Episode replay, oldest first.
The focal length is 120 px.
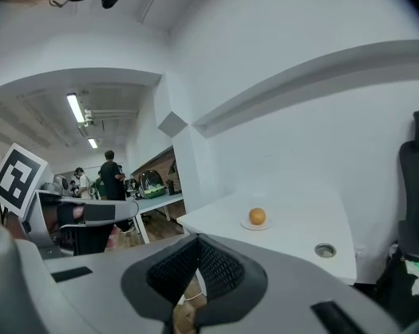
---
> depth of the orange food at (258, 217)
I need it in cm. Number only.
46.1
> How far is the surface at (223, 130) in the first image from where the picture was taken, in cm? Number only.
107.0
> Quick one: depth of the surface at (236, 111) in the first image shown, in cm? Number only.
94.0
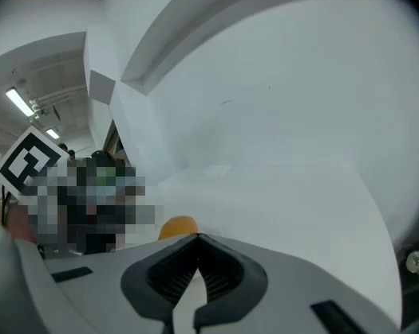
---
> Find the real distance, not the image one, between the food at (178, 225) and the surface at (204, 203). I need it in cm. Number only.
16.2
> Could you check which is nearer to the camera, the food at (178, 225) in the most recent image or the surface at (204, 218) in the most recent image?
food at (178, 225) in the most recent image
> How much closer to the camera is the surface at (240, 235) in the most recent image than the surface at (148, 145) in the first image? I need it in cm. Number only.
223.1
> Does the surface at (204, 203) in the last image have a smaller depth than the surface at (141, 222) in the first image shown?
Yep
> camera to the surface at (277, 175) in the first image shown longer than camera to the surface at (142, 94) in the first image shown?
Nope
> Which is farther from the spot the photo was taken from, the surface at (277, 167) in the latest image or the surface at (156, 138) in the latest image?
surface at (156, 138) in the latest image
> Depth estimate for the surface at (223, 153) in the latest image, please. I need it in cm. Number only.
57.4
